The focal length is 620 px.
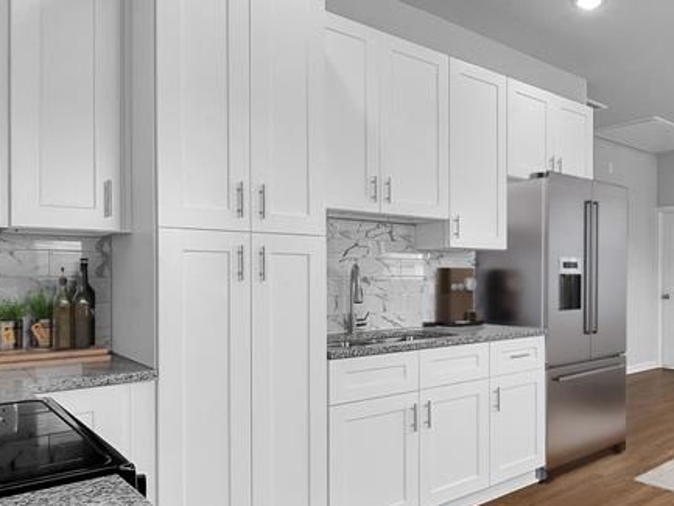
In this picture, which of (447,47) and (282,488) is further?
(447,47)

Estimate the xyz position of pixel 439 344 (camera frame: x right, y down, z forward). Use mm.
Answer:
(518, 451, 2996)

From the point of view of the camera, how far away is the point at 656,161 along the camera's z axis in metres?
7.30

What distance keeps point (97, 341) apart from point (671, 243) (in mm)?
6655

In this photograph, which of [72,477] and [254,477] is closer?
[72,477]

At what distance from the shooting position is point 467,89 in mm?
3552

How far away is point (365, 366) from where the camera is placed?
2.77m

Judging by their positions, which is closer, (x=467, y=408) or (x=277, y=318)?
(x=277, y=318)

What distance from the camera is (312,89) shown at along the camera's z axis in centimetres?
272

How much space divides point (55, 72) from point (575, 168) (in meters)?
3.01

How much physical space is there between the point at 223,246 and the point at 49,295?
0.79m

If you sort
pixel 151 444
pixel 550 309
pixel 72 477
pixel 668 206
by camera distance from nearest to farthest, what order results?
pixel 72 477, pixel 151 444, pixel 550 309, pixel 668 206

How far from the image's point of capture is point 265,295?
8.45 ft

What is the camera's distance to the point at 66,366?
8.32ft

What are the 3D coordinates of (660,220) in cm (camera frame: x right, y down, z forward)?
(413, -43, 721)

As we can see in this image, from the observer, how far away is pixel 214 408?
96.3 inches

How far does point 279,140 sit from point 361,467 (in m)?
1.41

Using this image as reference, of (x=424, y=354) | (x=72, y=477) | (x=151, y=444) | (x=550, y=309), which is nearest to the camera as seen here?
(x=72, y=477)

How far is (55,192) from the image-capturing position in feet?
8.47

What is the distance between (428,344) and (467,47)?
7.50ft

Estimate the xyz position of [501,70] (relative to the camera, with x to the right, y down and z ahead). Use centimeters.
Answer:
(122, -132, 442)

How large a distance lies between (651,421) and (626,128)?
318 centimetres

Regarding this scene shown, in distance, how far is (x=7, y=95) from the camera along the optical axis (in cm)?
255
